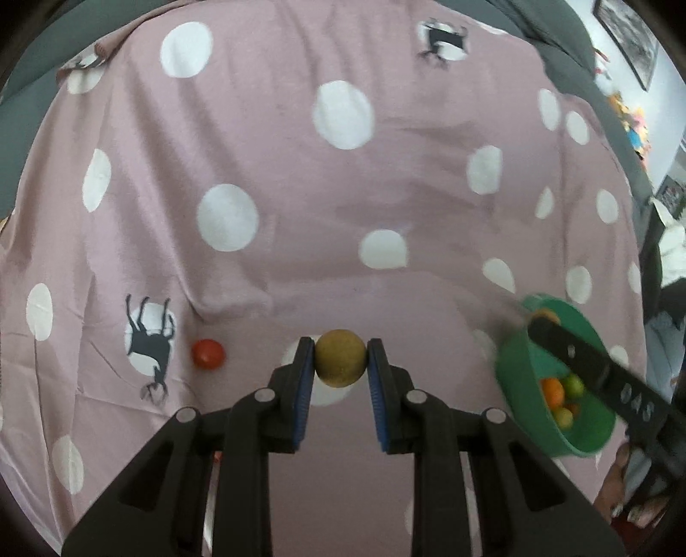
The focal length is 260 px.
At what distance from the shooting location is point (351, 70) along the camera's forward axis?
199 millimetres

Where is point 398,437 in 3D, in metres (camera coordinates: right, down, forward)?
(0.016, 0.046, 0.066)

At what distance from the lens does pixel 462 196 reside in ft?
1.026

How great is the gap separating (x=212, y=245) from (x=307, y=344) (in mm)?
191

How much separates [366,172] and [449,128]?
113 millimetres

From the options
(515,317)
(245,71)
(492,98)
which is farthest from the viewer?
(515,317)

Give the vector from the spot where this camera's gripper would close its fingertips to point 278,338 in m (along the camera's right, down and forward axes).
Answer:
(-0.063, 0.023, 0.119)

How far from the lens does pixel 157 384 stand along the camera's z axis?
0.605 ft

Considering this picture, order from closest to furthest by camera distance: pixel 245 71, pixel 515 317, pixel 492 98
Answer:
pixel 245 71, pixel 492 98, pixel 515 317

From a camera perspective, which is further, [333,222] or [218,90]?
[333,222]

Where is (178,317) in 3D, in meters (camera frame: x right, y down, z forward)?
(-0.151, 0.034, 0.206)

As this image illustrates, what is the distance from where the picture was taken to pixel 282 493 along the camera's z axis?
156 millimetres

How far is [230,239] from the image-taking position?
25.7cm

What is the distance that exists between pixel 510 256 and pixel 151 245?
51.1 centimetres

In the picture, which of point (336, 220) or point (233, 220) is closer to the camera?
point (233, 220)

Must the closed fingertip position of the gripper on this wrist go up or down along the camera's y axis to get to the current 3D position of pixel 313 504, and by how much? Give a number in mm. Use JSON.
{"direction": "down", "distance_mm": 146}

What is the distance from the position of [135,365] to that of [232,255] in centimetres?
15.6

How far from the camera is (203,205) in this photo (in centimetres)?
23.5

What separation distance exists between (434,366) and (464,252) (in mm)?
199

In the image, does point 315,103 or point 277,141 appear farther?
point 277,141

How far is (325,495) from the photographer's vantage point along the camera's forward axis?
0.529 feet

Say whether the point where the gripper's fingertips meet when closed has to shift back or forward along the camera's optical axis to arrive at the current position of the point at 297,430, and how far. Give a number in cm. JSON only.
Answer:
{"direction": "back", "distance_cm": 6.0}

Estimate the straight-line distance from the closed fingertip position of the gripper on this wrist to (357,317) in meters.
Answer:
0.146

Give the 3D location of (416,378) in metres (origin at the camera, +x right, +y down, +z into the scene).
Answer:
(0.073, 0.099, 0.244)

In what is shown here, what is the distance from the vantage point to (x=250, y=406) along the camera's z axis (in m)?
0.073

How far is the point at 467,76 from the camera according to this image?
0.214 m

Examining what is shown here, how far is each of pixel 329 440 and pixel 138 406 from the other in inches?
7.17
